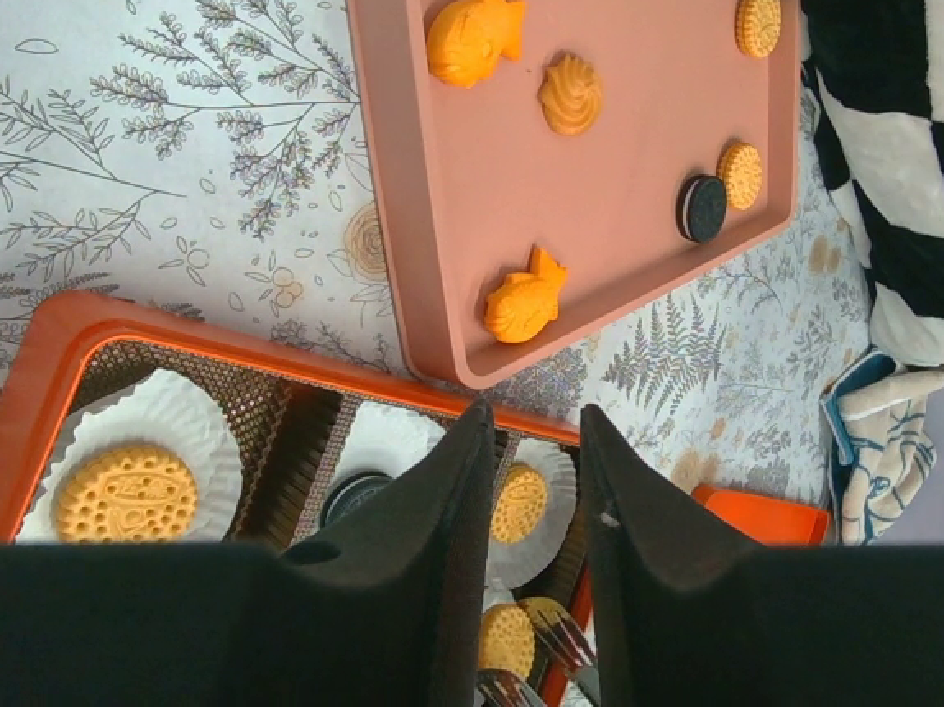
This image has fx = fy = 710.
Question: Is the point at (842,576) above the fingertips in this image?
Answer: No.

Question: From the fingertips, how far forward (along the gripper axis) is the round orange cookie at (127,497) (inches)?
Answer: 1.5 in ahead.

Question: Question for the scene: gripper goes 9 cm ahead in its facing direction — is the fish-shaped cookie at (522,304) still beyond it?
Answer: Yes.

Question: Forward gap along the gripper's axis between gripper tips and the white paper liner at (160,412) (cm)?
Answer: 6.8 cm in the pointing direction.

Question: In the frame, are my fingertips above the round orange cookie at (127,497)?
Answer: Yes.

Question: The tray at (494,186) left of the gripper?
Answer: Yes.

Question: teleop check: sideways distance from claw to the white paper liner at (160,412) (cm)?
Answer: That's 15.1 cm to the left.

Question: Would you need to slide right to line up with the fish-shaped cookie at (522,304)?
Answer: No.

